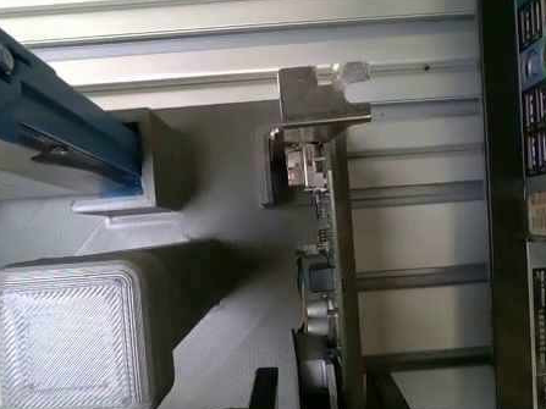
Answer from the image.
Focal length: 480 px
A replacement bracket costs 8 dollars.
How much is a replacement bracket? 8 dollars
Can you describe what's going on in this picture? A circuit card with a metal bracket stands on edge on a grey surface, with a blue object in a grey holder and a pale rounded block nearby and metal rails behind.
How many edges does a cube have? A cube has twelve edges.
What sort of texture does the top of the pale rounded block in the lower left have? Fine diagonal ridges
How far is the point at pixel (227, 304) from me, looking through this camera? about 8.6 inches
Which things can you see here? There is a circuit card with a metal bracket, a blue object in a grey holder, a pale rounded block, metal rails and dark gripper tips.
